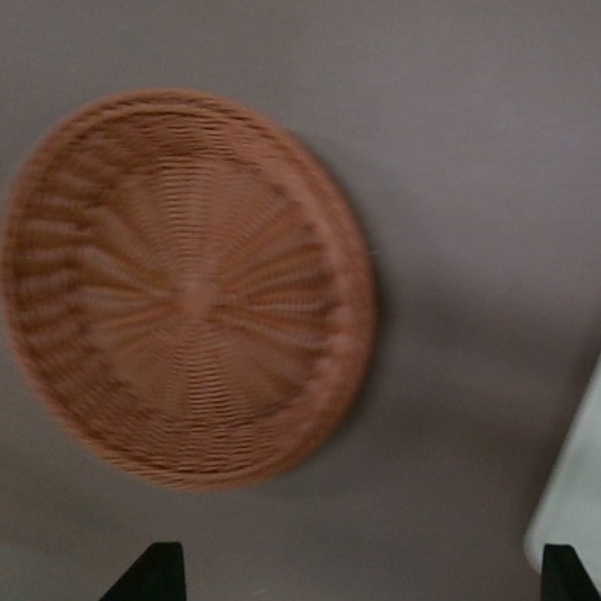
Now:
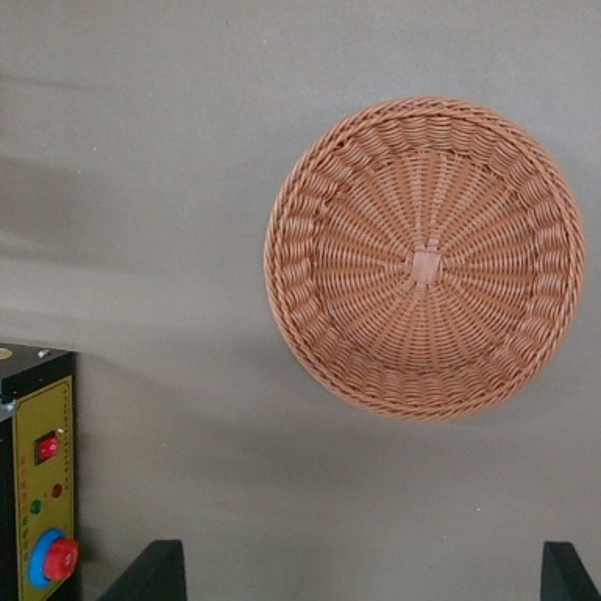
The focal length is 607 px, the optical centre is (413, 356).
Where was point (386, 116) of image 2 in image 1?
[134, 108]
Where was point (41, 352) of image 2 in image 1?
out of view
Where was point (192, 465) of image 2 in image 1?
out of view
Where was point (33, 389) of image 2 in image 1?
out of view
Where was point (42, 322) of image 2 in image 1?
out of view
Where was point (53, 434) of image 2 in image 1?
out of view
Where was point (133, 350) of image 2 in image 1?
out of view
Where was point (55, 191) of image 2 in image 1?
out of view
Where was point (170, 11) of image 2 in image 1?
out of view
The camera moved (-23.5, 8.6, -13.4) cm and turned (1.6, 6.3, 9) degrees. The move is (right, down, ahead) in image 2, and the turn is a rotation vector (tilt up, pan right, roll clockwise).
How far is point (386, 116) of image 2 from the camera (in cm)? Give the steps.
Same point in image 1: (134, 108)
Lens distortion: small
Corrected for the turn = (134, 108) rotated by (-1.6, -6.3, -9) degrees = (15, 167)
Parallax in x = 15 - 386 = -371 px
Pixels from centre = 15 - 413 = -398 px
Depth = (focal length * move right - pixels from centre * move ahead) / parallax = (607 * (-23.5) - (-398) * (-13.4)) / (-371) = (-14264.5 - 5333.2) / (-371) = -19597.7 / (-371) = 52.8 cm
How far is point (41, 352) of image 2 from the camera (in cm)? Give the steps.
Same point in image 1: out of view, so can't triangulate
Depth: about 61.0 cm
